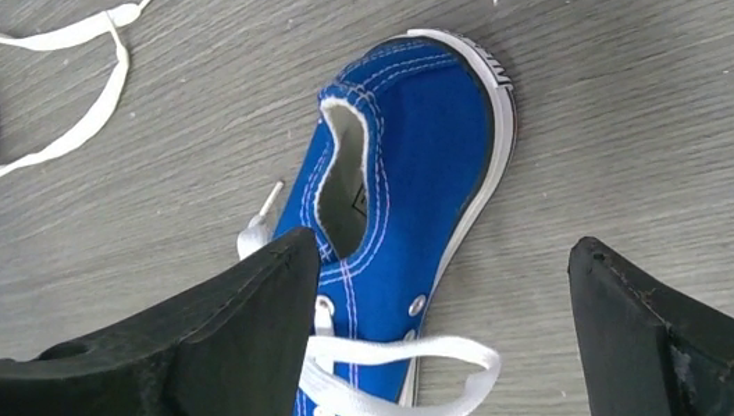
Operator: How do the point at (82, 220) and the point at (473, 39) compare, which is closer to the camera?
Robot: The point at (473, 39).
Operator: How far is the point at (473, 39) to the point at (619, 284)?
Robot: Approximately 137 mm.
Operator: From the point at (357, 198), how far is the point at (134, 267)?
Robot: Estimated: 227 mm.
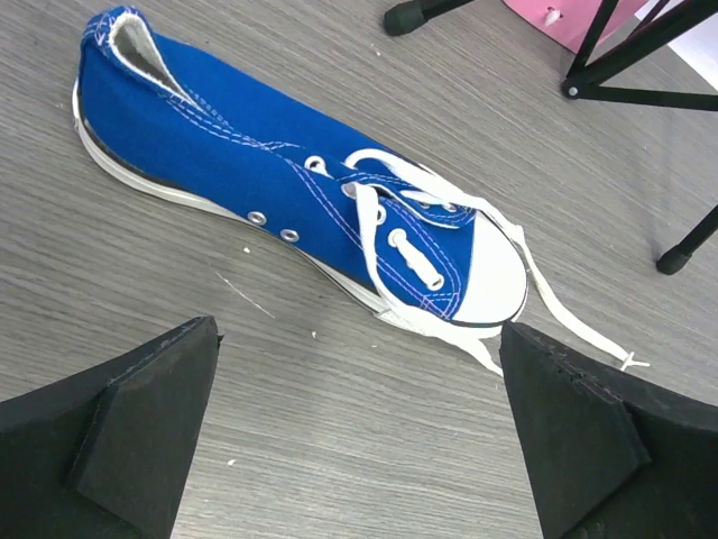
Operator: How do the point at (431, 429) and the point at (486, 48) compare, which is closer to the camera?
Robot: The point at (431, 429).
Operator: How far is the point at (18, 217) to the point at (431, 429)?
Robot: Approximately 230 mm.
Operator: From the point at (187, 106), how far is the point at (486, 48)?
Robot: Estimated: 264 mm.
